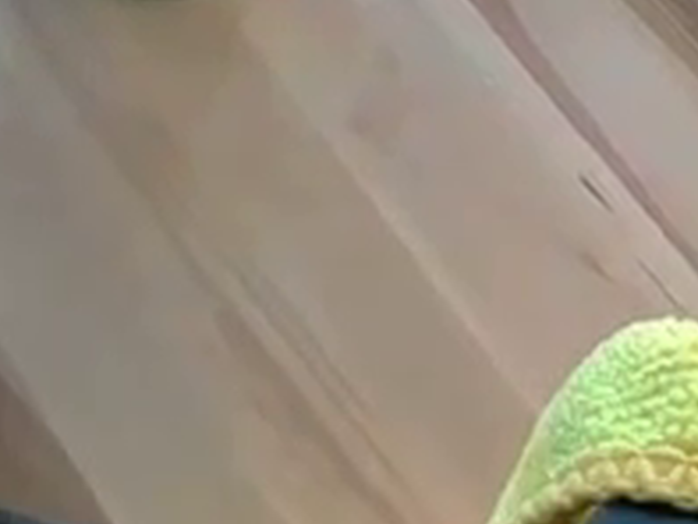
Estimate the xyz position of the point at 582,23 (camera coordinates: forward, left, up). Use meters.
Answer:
(0.501, -0.103, 0.106)

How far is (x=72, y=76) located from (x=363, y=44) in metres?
0.113

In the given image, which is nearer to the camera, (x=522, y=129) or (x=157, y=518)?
(x=157, y=518)

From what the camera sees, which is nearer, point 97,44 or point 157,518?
point 157,518

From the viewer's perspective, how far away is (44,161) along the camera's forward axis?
467 millimetres

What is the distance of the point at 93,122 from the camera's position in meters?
0.476

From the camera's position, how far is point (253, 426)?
1.371 ft

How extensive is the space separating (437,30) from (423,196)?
83 mm

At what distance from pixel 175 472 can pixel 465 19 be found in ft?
0.739

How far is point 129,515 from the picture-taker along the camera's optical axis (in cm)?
40.4

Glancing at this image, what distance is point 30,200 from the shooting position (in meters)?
0.460

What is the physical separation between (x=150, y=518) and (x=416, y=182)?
0.159 meters

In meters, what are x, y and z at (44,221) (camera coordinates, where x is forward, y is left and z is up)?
(0.456, 0.107, 0.015)

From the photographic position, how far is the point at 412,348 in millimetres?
430

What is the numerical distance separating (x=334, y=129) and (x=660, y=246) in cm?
13.9

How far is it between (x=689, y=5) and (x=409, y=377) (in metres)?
0.221

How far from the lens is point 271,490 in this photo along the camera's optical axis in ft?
1.336

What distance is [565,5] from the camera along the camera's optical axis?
50.5cm

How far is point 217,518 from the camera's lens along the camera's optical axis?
1.323ft

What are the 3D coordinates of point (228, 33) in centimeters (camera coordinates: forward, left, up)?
(49.6, 4.6, 9.4)
